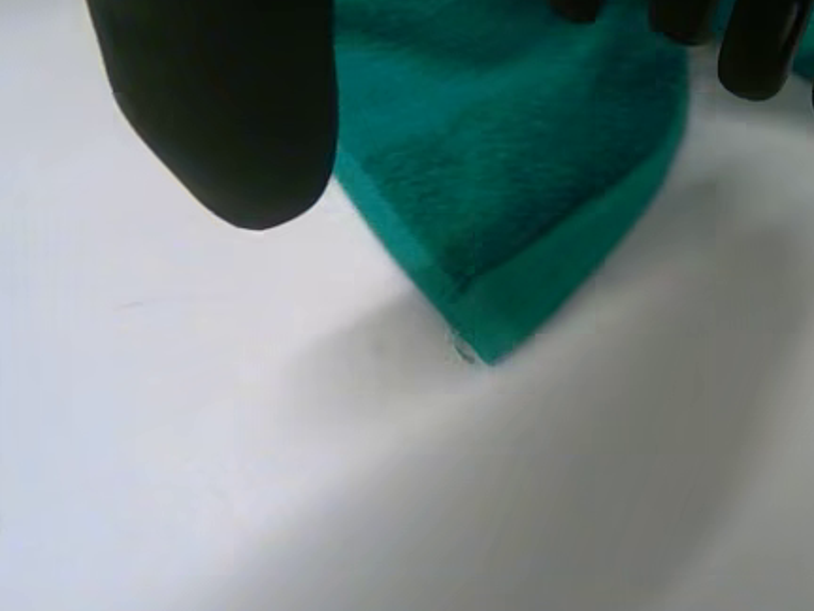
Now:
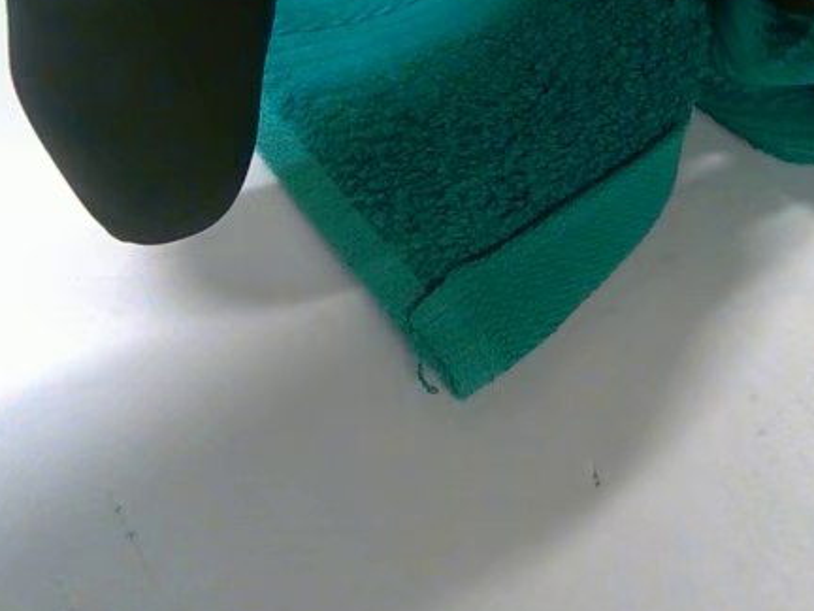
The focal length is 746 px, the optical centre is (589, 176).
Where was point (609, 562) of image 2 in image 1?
[807, 410]
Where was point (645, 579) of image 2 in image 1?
out of view
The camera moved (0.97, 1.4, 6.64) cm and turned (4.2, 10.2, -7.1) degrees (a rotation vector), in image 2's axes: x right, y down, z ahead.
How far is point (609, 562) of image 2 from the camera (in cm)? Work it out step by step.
In image 1: (807, 410)
Lens distortion: small
Without the rotation = (807, 410) rotated by (-4.2, -10.2, 7.1) degrees = (639, 480)
Shift in y = 480 - 562 = -82 px
Pixels from centre = 480 - 176 = 304 px
Depth = (focal length * move down - pixels from centre * move ahead) / shift = (746 * 1.4 - 304 * 6.64) / (-82) = (1044.4 - 2018.56) / (-82) = -974.16 / (-82) = 11.9 cm
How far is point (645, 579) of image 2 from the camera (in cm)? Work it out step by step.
In image 1: out of view, so can't triangulate
Depth by eye ≈ 11.6 cm
